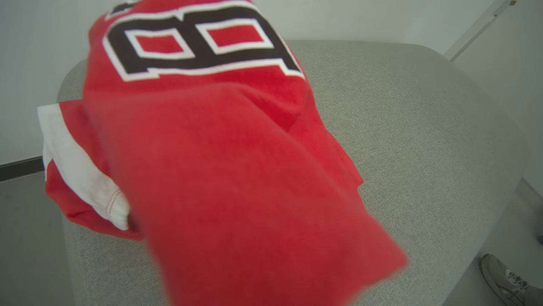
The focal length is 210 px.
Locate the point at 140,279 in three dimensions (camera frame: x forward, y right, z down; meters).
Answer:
(0.153, -0.102, 0.086)

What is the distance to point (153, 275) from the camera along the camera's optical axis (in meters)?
0.15

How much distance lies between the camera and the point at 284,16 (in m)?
0.41

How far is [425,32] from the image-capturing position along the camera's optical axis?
57.9 centimetres

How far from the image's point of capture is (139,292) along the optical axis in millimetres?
149

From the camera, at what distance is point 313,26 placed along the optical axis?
457 millimetres

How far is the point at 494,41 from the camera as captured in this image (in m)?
0.68

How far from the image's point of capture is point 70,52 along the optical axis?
1.049 feet

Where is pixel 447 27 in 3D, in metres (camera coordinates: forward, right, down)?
(0.590, 0.532, -0.431)

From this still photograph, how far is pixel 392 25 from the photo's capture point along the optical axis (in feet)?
1.71

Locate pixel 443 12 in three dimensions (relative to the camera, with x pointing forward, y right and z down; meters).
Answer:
(0.537, 0.476, -0.437)

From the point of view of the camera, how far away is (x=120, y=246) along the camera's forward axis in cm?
16.1

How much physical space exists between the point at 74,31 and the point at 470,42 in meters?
1.10
